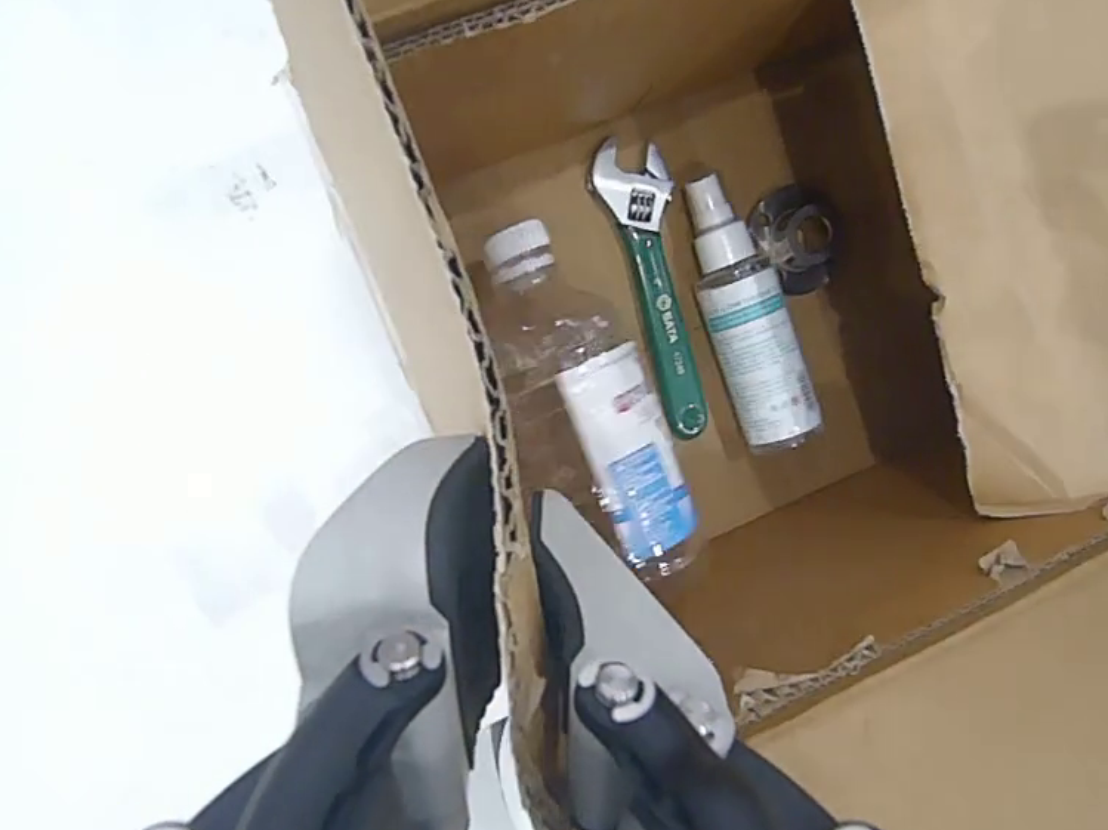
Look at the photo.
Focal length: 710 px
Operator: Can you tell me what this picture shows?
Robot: A gripper grasps the edge of a cardboard box that holds a clear plastic bottle, an adjustable wrench with a green handle, a spray bottle and a dark round object with a hole in it.
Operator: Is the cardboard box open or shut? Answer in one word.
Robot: Open
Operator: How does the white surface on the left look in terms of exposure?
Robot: Very bright and overexposed
Operator: Please, the length of the spray bottle at column 753, row 329? Tell me briefly.
Robot: close to 13.4 cm
Operator: Is the spray bottle at column 753, row 329 small enough across to fit a 2 cm opening? Return a boolean.
Robot: False
